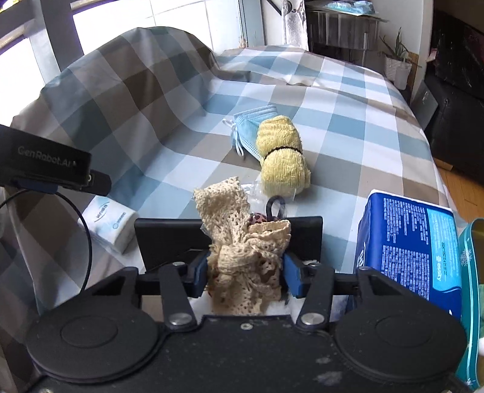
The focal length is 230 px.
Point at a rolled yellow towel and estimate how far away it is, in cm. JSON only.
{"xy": [283, 160], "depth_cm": 22.7}
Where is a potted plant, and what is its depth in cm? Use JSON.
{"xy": [396, 60], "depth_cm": 69.5}
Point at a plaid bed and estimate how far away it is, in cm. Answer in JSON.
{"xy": [348, 121], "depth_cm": 34.4}
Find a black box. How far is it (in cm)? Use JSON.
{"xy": [169, 239], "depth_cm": 18.1}
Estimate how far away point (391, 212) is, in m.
0.156
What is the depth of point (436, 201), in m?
0.222
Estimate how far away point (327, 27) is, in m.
0.623
